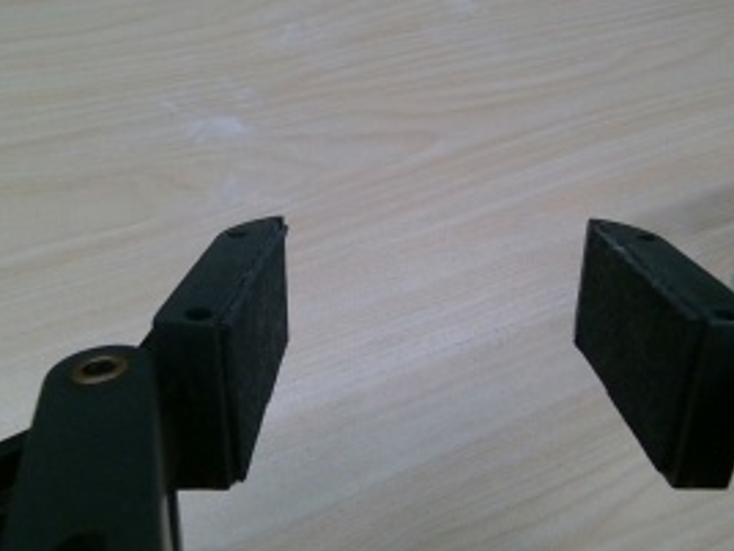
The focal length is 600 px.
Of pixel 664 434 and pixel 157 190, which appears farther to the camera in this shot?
pixel 157 190

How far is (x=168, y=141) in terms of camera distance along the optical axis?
0.256m

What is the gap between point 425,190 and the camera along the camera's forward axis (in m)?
0.248

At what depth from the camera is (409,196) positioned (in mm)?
245

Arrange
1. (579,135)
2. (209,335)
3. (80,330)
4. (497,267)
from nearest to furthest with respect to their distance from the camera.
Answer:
(209,335) → (80,330) → (497,267) → (579,135)

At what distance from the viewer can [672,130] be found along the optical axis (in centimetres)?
28.4

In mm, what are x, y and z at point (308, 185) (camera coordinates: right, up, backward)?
(-24, 37, -245)

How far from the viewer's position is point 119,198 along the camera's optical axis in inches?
9.25

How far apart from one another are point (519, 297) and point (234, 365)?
157 mm

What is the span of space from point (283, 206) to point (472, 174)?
8.3cm

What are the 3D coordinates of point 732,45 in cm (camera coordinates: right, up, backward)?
(21.7, 13.7, -33.7)

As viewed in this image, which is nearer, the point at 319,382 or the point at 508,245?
the point at 319,382

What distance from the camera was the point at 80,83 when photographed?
10.85 inches

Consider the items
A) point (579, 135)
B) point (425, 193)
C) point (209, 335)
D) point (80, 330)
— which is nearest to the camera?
point (209, 335)

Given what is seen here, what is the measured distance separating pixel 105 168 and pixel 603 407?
209mm

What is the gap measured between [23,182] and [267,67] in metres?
0.121

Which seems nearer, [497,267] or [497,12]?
[497,267]

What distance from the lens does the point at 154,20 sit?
12.19 inches

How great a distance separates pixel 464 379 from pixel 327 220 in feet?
0.271

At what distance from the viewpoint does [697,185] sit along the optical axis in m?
0.262

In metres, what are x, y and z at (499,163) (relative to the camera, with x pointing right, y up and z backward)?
(0.059, 0.050, -0.261)

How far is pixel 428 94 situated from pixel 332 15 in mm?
82

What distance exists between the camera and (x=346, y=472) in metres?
0.176
